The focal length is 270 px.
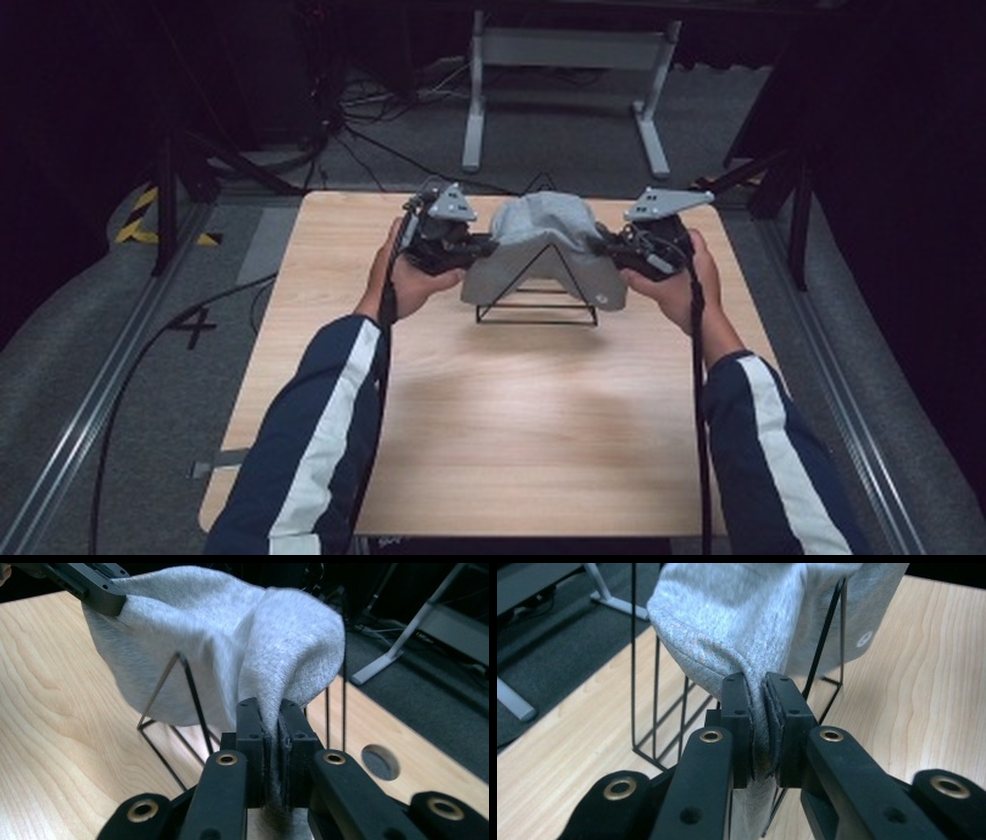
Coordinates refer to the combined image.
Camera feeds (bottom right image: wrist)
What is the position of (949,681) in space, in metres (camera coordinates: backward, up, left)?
(-0.312, 0.023, -0.244)

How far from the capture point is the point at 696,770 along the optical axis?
0.205ft

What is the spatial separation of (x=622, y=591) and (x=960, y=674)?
1.80 m

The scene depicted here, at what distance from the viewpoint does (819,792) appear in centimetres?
7.5

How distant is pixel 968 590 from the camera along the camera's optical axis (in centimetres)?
41.1

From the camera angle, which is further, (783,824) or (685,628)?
(783,824)

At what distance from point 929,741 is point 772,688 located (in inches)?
9.81

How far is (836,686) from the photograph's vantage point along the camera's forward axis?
317 mm

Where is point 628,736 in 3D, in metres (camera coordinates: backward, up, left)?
(-0.298, -0.040, 0.129)

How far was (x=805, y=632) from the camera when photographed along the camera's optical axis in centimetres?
17.2

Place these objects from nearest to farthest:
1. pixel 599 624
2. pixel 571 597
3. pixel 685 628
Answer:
pixel 685 628, pixel 599 624, pixel 571 597

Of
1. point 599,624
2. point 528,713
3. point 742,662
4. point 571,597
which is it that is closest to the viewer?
point 742,662

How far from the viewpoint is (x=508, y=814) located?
0.25m

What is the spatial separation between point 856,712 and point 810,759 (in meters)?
0.25

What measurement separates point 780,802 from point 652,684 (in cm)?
21.5

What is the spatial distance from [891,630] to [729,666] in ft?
1.11

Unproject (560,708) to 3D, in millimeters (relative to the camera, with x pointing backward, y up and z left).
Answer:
(-326, -9, 228)

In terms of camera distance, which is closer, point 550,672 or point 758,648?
point 758,648

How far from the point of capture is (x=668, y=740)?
0.29 meters

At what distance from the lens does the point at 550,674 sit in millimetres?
1263

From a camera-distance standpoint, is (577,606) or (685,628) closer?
(685,628)

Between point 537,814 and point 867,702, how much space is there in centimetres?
35.9

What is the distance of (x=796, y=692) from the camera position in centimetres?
9.6
